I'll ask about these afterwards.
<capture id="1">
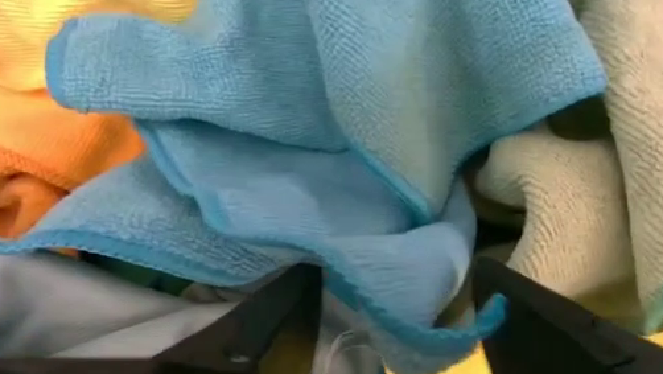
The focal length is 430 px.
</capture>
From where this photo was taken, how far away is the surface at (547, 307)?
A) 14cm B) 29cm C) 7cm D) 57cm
C) 7cm
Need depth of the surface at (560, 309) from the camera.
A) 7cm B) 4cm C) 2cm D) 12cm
A) 7cm
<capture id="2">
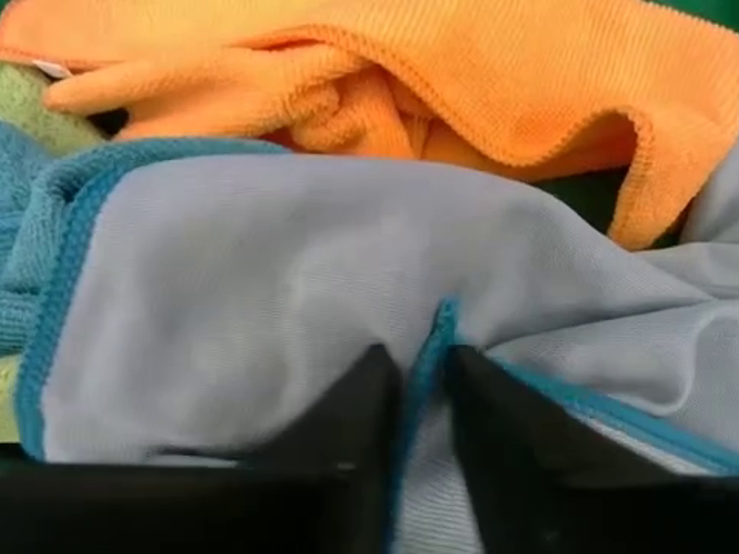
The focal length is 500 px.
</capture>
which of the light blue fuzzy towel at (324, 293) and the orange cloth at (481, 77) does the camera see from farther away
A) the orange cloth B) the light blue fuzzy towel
A) the orange cloth
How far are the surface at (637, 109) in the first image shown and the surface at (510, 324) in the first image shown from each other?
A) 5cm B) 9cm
B) 9cm
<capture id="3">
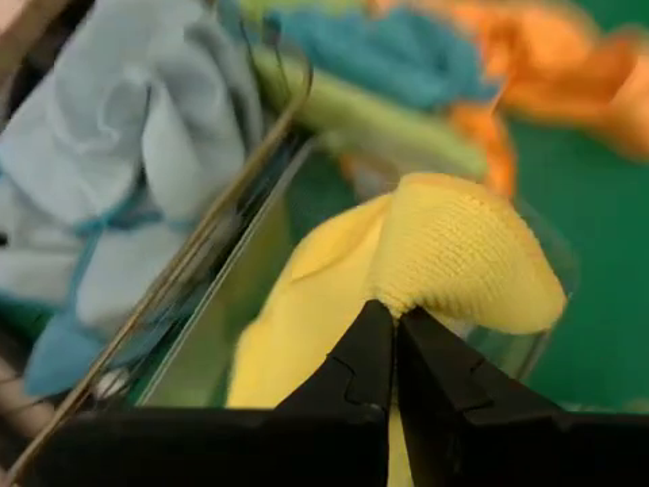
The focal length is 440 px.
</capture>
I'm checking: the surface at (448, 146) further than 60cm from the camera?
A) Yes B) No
B) No
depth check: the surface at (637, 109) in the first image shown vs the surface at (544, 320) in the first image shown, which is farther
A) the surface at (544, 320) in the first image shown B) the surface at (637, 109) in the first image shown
B) the surface at (637, 109) in the first image shown
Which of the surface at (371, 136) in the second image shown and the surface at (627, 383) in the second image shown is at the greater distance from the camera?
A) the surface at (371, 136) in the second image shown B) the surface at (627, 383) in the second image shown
A) the surface at (371, 136) in the second image shown
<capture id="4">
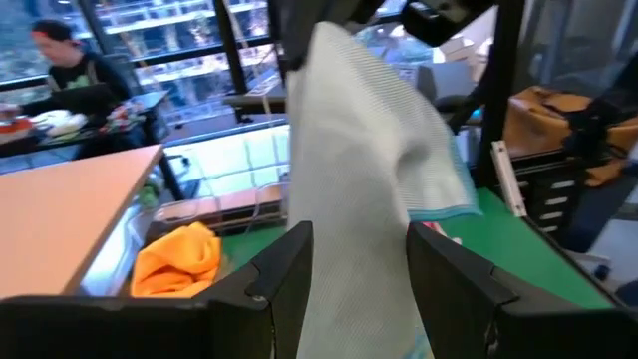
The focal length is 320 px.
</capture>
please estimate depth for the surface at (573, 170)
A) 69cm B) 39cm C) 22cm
A) 69cm
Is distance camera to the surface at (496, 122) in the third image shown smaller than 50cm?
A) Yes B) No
A) Yes
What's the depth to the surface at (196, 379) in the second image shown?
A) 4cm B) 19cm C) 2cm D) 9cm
D) 9cm
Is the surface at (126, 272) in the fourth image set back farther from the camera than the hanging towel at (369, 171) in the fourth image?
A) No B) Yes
B) Yes
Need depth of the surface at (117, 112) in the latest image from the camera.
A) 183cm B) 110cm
A) 183cm
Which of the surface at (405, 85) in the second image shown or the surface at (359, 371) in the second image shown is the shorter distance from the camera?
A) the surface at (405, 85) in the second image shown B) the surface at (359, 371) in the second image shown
B) the surface at (359, 371) in the second image shown
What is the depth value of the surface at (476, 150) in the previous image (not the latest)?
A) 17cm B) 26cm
B) 26cm
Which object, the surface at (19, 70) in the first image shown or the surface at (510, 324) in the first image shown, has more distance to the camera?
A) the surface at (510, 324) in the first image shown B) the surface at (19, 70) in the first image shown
B) the surface at (19, 70) in the first image shown
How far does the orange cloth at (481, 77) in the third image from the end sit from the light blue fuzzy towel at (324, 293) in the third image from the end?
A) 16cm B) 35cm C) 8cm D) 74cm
C) 8cm
